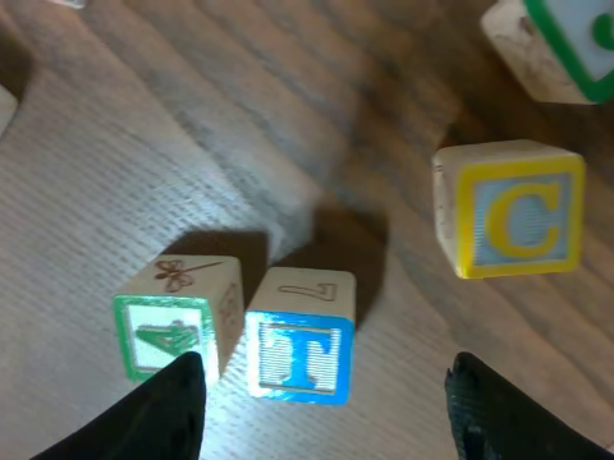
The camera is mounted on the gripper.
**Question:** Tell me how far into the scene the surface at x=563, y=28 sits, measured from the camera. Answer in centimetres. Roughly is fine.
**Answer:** 9 centimetres

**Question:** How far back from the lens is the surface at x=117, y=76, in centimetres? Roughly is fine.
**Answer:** 13 centimetres

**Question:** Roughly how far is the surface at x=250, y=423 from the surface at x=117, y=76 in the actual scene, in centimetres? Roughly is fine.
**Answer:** 14 centimetres

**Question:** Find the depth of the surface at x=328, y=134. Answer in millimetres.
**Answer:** 128 millimetres

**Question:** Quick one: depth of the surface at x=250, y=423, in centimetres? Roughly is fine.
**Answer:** 17 centimetres

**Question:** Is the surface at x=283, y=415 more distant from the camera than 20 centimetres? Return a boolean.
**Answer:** False

